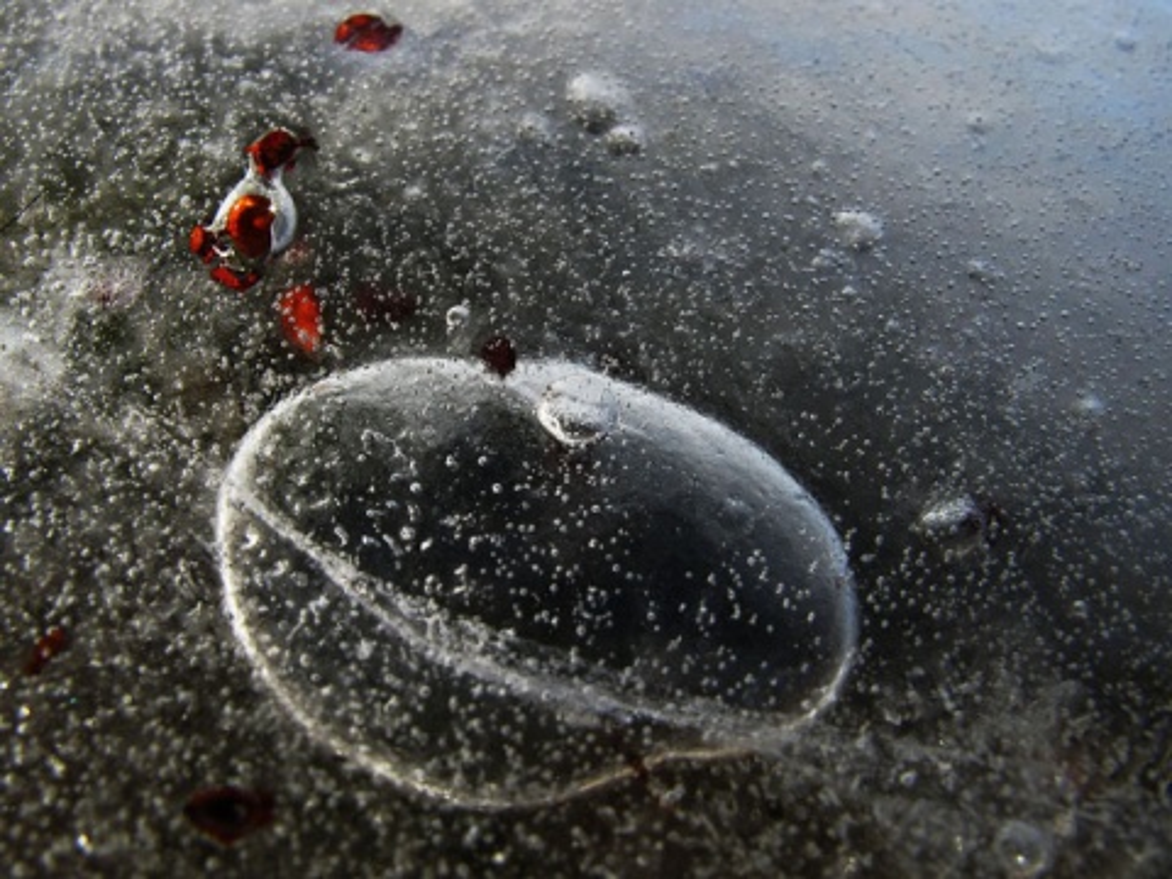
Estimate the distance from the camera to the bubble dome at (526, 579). 10.3cm.
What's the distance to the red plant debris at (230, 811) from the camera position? 9.7cm.
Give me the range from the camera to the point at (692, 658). 10.2cm.
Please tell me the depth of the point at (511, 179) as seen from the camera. 12.2cm.
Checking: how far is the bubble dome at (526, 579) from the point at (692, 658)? 1.2cm.
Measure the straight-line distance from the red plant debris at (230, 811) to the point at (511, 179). 5.1cm.
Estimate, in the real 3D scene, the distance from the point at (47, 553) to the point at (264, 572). 1.5cm.
